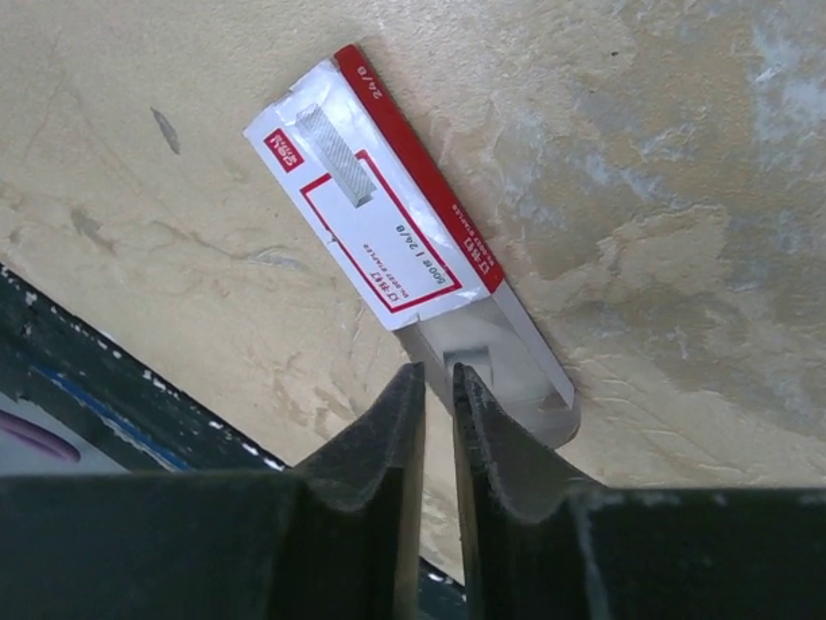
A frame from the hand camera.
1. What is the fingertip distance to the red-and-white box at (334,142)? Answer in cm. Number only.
6.9
